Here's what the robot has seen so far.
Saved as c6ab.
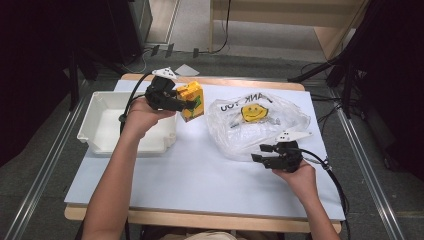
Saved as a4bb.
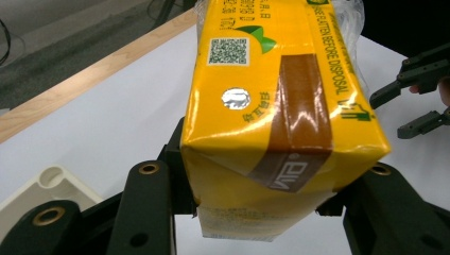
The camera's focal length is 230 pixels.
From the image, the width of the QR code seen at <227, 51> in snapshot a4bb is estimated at 0.011 m.
